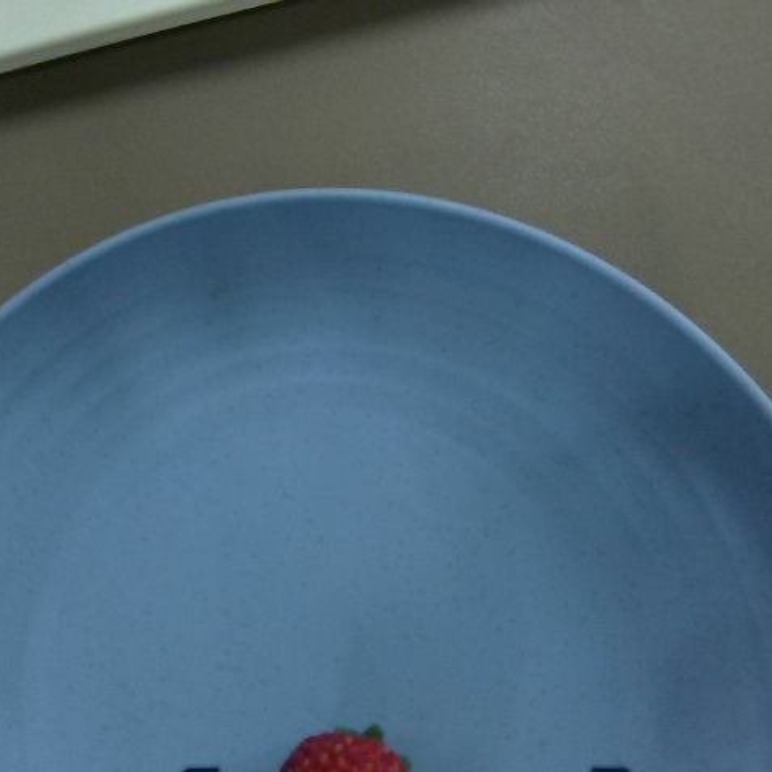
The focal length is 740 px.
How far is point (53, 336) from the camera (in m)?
0.170
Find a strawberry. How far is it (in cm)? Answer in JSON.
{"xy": [370, 748], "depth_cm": 16.3}
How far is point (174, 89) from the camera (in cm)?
20.9
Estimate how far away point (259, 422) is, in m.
0.182
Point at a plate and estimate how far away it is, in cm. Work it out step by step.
Location: (306, 462)
Edges: (336, 190), (336, 724)
Size in pixels = 724 - 190 = 534 px
Actual size ≈ 12.0 cm
Distance from the camera = focal length × actual size / size in pixels = 740 × 12.0 / 534 = 16.6 cm
